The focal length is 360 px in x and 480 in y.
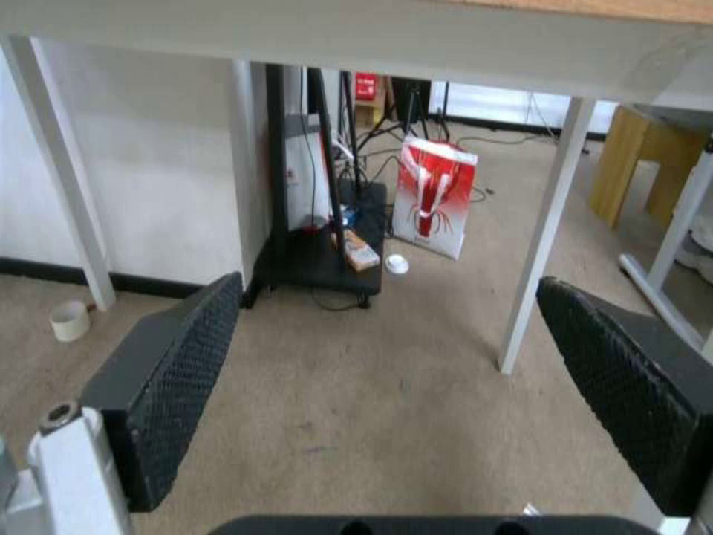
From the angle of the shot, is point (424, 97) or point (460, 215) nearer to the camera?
point (460, 215)

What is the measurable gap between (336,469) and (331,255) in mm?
585

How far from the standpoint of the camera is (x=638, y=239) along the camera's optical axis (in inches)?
66.60

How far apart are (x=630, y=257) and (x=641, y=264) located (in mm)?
109

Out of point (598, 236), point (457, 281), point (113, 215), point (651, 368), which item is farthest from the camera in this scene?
point (598, 236)

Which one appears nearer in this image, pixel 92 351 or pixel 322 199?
pixel 92 351

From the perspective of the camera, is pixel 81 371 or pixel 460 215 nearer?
pixel 81 371

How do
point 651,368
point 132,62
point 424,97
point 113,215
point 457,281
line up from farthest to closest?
1. point 424,97
2. point 457,281
3. point 113,215
4. point 132,62
5. point 651,368

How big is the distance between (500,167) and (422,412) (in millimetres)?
1697

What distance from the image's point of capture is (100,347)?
100.7 cm

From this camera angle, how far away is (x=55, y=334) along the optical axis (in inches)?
40.46

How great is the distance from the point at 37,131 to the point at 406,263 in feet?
3.67

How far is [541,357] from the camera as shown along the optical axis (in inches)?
42.91

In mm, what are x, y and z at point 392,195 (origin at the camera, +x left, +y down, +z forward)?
(-174, -278, 1802)

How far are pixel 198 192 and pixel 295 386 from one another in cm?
48.7

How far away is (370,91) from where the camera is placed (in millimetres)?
2435

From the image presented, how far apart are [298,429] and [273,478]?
108mm

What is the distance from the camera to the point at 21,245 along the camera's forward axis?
1.15 m

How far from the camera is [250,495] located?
74.9 centimetres

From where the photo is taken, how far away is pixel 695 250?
4.902 feet

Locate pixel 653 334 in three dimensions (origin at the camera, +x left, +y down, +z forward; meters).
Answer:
(-0.071, 0.012, 0.086)

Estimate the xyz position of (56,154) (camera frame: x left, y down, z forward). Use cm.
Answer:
(75.9, -21.7, 90.0)

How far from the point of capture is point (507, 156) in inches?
96.14
